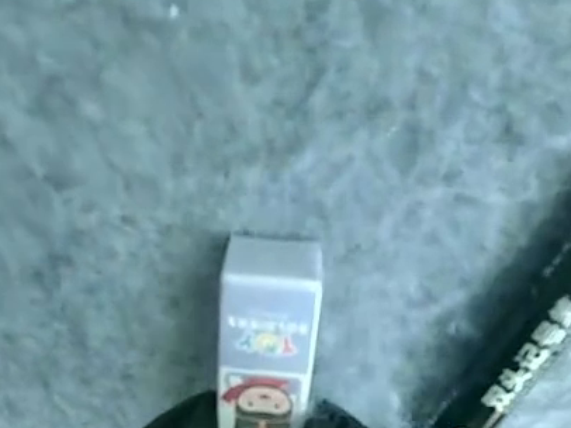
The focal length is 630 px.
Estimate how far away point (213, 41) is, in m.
0.089
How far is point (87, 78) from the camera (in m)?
0.094
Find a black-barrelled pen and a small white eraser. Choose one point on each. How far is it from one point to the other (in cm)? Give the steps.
Black-barrelled pen: pixel (544, 347), depth ≈ 10.6 cm
Small white eraser: pixel (270, 318), depth ≈ 9.8 cm
Gap across the image ≈ 4.6 cm
Depth gap = 10.6 - 9.8 = 0.8 cm
Total distance = √(gap across the image² + depth gap²) = √(4.6² + 0.8²) = 4.7 cm
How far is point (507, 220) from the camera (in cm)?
9.8
